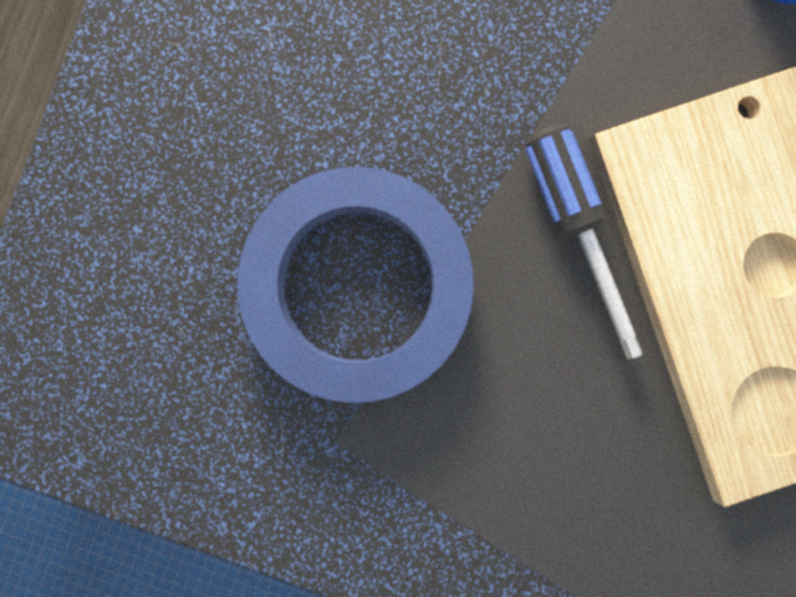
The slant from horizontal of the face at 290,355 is 0 degrees.
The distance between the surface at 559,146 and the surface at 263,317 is 0.166 m.
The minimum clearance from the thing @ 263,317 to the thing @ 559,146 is 0.046 m.
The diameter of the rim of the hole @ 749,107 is 0.012 m.
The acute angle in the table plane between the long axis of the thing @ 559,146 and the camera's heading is 21 degrees.
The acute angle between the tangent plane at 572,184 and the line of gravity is 82 degrees.
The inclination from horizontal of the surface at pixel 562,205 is 52 degrees.
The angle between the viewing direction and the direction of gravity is 2 degrees.
